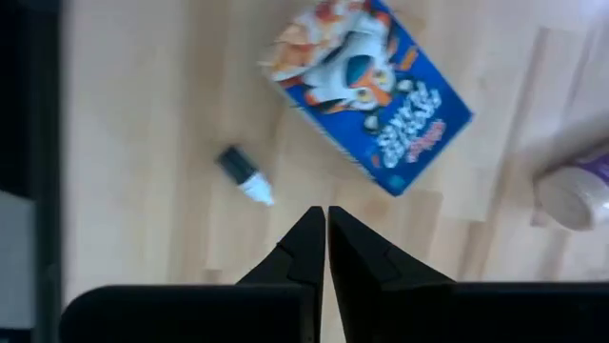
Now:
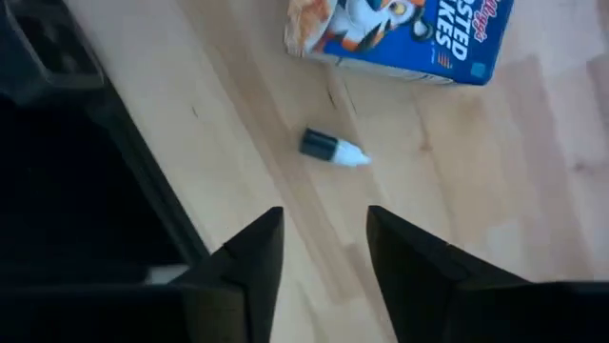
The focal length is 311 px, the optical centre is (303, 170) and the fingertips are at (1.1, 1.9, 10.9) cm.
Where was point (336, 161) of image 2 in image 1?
[243, 188]
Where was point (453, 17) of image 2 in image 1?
[400, 131]
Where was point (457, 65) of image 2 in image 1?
[383, 169]
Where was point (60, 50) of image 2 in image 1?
out of view
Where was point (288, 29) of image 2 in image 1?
[268, 52]
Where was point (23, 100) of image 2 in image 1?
out of view
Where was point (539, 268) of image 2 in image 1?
out of view
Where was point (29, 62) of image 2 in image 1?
out of view
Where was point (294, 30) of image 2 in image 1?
[273, 57]
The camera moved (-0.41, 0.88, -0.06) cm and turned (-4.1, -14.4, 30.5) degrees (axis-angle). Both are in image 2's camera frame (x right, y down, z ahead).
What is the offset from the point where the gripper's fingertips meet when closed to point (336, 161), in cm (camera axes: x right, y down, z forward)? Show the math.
Same point in image 1: (243, 188)
Lens distortion: small
Without the rotation = (243, 188) rotated by (4.1, 14.4, -30.5) degrees = (330, 174)
Disparity in y = 174 - 161 = 13 px
Pixels from centre = 174 - 170 = 4 px
Depth = (focal length * move down - pixels from centre * move ahead) / disparity = (311 * 0.88 - 4 * (-0.06)) / 13 = (273.68 - (-0.24)) / 13 = 273.92 / 13 = 21.1 cm
Right of the camera = (x - centre x) * depth / focal length = (336 - 303) * 21.1 / 311 = 2.2 cm
Down from the camera = (y - centre y) * depth / focal length = (161 - 170) * 21.1 / 311 = -0.6 cm
Offset = (right, down, depth) - fingertips = (2.2, -0.6, 21.1) - (1.1, 1.9, 10.9) = (1.1, -2.5, 10.2) cm
Between the fingers? no
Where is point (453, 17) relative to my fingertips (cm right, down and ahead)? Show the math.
Same point in image 1: (400, 131)
Lens distortion: small
Without the rotation = (400, 131) rotated by (4.1, 14.4, -30.5) degrees = (448, 32)
Disparity in y = 32 - 17 = 15 px
Pixels from centre = 32 - 170 = -138 px
Depth = (focal length * move down - pixels from centre * move ahead) / disparity = (311 * 0.88 - (-138) * (-0.06)) / 15 = (273.68 - 8.28) / 15 = 265.4 / 15 = 17.7 cm
Right of the camera: about 8.7 cm
Down from the camera: about -8.8 cm
Offset = (right, down, depth) - fingertips = (8.7, -8.8, 17.7) - (1.1, 1.9, 10.9) = (7.6, -10.7, 6.8) cm
Between the fingers? no
